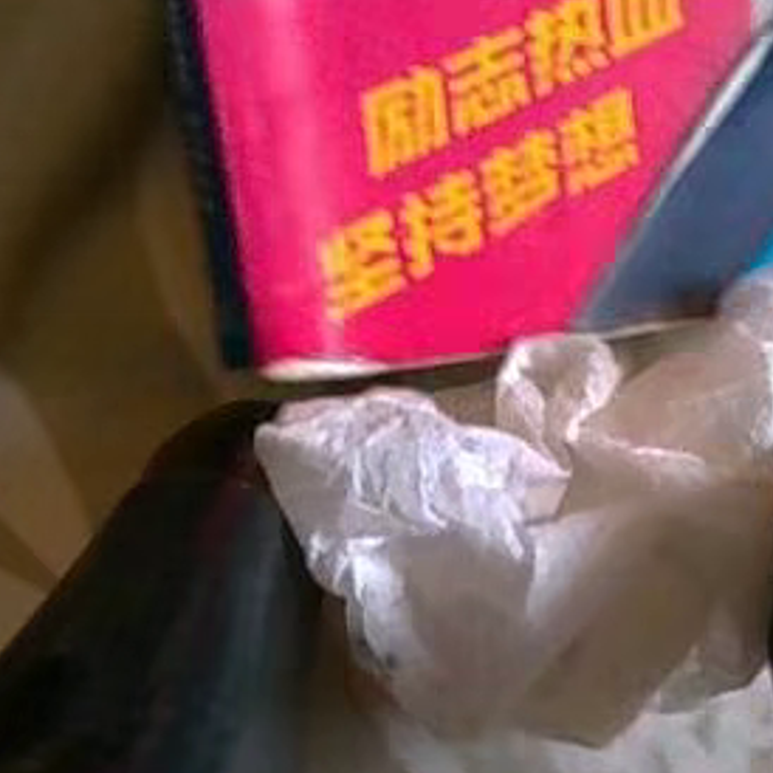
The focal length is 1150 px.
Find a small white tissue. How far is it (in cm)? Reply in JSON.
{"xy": [554, 568], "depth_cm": 8.6}
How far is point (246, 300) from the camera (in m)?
0.083
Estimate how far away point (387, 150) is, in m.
0.083
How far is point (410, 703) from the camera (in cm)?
9.2
